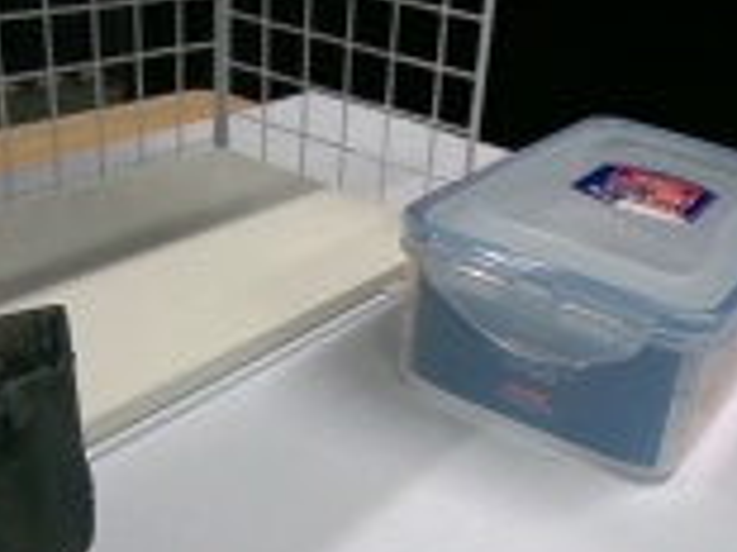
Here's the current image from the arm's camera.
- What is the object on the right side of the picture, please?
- A clear plastic container with a lid
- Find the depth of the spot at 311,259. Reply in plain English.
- Looking through the camera, the spot at 311,259 is about 451 millimetres away.
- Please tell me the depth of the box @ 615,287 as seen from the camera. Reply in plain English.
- Looking through the camera, the box @ 615,287 is about 323 millimetres away.
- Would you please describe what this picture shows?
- A lidded plastic container with a blue-grey look sits on a white surface beside a flat cream-coloured board and a wire grid, with a dark object at the lower left.
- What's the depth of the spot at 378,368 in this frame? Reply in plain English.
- The spot at 378,368 sits 401 millimetres from the camera.
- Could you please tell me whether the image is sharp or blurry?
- The image is rather blurry and lacks fine detail.
